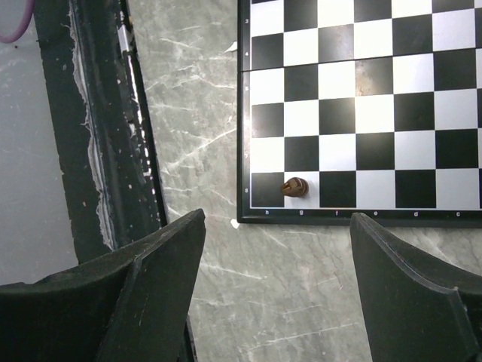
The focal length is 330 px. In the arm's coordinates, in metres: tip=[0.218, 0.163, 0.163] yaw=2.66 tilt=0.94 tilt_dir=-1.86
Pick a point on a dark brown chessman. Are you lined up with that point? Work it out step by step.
Dark brown chessman: at (294, 188)
Spot straight below the gripper: (323, 208)
Error right in the picture ≈ -0.017 m
Error up in the picture ≈ 0.017 m
Picture right, in the arm's axes = (cos(yaw), sin(yaw)) = (cos(2.66), sin(2.66)) = (-0.886, 0.463)
Picture up, in the arm's axes = (-sin(yaw), cos(yaw)) = (-0.463, -0.886)
Move = error right × picture right + error up × picture up = -0.017 × (-0.886, 0.463) + 0.017 × (-0.463, -0.886) = (0.007, -0.023) m
Goal = tip + move = (0.218, 0.163) + (0.007, -0.023) = (0.225, 0.140) m
Distance to move = √(0.007² + (-0.023)²) = 0.024 m
Lined up (within 0.02 m)? 0.024 ≥ 0.02, so no
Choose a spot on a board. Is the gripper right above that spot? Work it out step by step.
Board: at (416, 99)
Spot straight below the gripper: (323, 208)
Error right in the picture ≈ 0.078 m
Error up in the picture ≈ 0.090 m
Picture right, in the arm's axes = (cos(yaw), sin(yaw)) = (cos(2.66), sin(2.66)) = (-0.886, 0.463)
Picture up, in the arm's axes = (-sin(yaw), cos(yaw)) = (-0.463, -0.886)
Move = error right × picture right + error up × picture up = 0.078 × (-0.886, 0.463) + 0.090 × (-0.463, -0.886) = (-0.111, -0.044) m
Goal = tip + move = (0.218, 0.163) + (-0.111, -0.044) = (0.107, 0.119) m
Distance to move = √((-0.111)² + (-0.044)²) = 0.119 m
Lined up (within 0.02 m)? 0.119 ≥ 0.02, so no
